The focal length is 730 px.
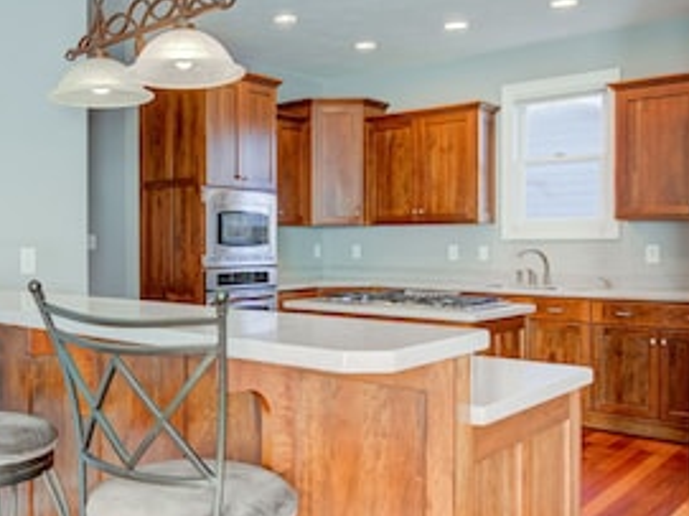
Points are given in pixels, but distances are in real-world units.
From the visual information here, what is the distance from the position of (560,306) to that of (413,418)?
4.01m

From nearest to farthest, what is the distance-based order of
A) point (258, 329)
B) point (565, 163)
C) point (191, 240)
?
1. point (258, 329)
2. point (191, 240)
3. point (565, 163)

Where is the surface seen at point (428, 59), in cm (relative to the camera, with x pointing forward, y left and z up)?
(631, -64, 166)

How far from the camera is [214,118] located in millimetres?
4892

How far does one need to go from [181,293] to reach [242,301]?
0.45 metres

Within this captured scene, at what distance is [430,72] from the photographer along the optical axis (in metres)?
6.40

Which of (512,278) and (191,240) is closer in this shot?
(191,240)

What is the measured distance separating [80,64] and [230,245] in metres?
2.60

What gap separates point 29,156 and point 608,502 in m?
3.16

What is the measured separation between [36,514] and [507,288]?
4.36 meters

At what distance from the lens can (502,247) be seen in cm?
617

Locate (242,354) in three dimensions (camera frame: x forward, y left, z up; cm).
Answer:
(139, 20, -19)

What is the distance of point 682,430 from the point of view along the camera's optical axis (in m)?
4.88

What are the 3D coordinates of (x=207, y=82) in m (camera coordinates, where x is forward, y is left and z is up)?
(2.45, 0.48, 0.61)

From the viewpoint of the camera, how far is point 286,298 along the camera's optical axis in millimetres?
5850

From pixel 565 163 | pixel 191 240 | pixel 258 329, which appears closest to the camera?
pixel 258 329

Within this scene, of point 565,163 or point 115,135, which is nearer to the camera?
point 115,135

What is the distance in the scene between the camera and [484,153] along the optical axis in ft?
19.6

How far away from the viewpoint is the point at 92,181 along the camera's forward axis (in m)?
4.99

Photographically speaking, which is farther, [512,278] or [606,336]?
[512,278]

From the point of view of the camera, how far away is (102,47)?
2.58 metres

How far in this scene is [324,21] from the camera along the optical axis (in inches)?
198

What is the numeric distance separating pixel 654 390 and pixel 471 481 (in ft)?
12.6
